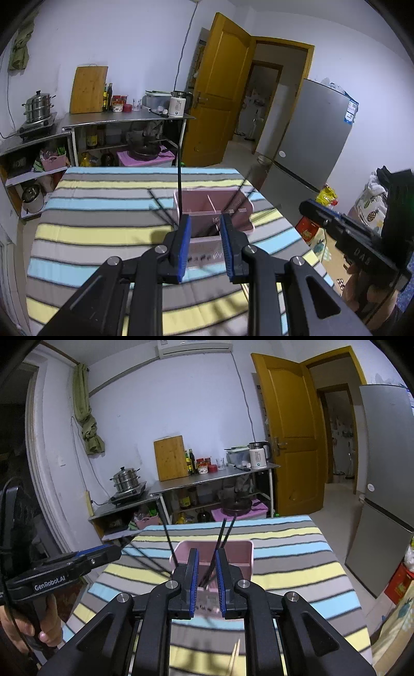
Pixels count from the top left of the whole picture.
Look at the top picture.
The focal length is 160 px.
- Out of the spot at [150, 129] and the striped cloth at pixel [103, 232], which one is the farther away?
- the spot at [150, 129]
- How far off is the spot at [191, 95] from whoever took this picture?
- 129.3 cm
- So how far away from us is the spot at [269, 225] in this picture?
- 44.6 cm
